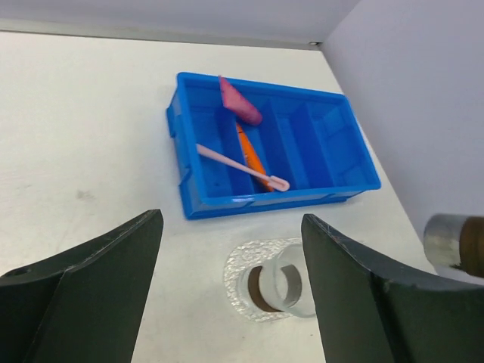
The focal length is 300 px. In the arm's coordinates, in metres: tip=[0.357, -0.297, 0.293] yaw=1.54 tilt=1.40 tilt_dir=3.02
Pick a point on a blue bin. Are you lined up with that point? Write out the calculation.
Blue bin: at (308, 143)
Going straight down, the gripper lands at: (134, 290)
Offset right in the image ≈ 0.256 m
Offset up in the image ≈ 0.276 m
Image right, in the arm's axes = (cos(yaw), sin(yaw)) = (cos(1.54), sin(1.54)) = (0.031, 1.000)
Image up, in the arm's axes = (-sin(yaw), cos(yaw)) = (-1.000, 0.031)
Move = offset right × image right + offset up × image up = 0.256 × (0.031, 1.000) + 0.276 × (-1.000, 0.031) = (-0.268, 0.265) m
Target = tip + move = (0.357, -0.297) + (-0.268, 0.265) = (0.089, -0.032) m
Length of the move = √((-0.268)² + 0.265²) = 0.377 m
Lined up (within 0.02 m)? 0.377 ≥ 0.02, so no
